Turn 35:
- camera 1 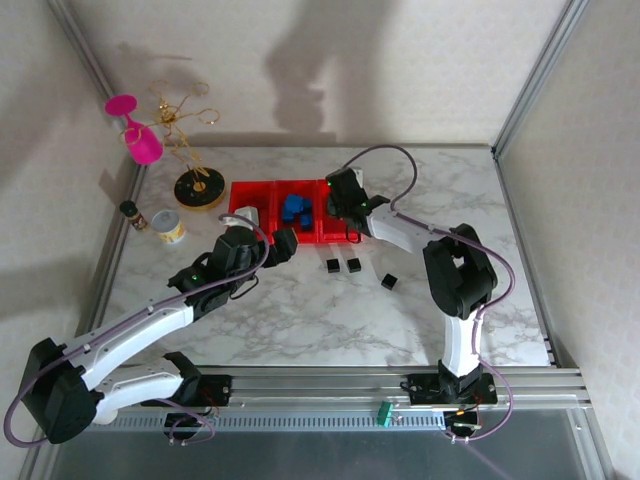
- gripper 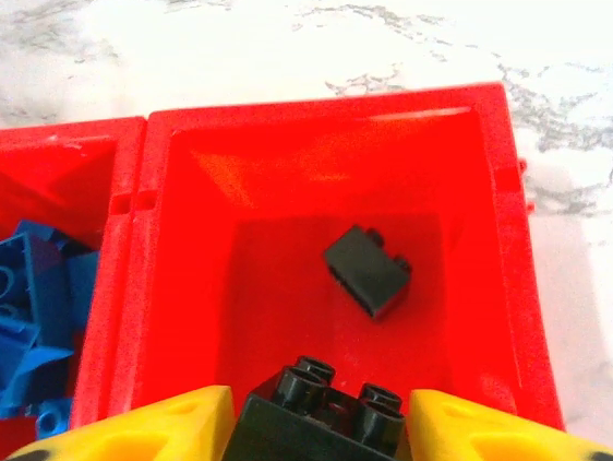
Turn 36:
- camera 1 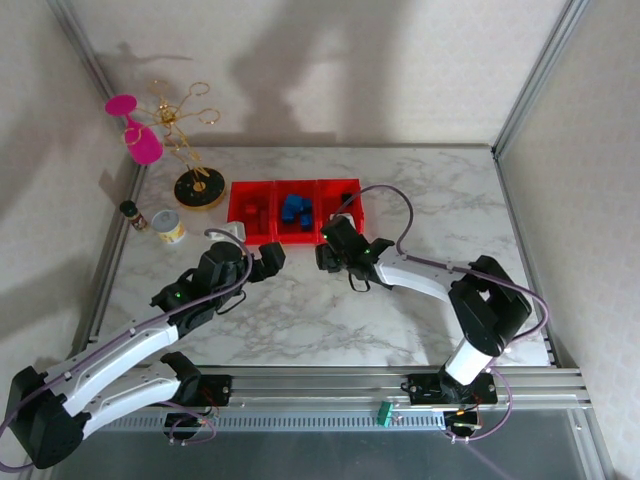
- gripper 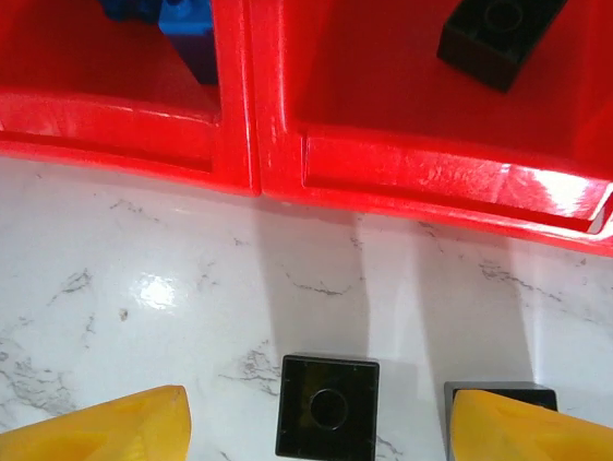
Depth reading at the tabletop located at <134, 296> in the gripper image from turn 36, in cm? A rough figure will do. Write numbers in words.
eighteen centimetres
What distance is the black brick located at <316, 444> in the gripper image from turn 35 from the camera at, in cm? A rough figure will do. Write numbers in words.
eight centimetres
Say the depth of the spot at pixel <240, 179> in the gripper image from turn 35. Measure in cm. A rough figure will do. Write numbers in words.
eighteen centimetres
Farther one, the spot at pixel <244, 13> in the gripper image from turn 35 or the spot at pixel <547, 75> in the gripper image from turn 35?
the spot at pixel <244, 13> in the gripper image from turn 35
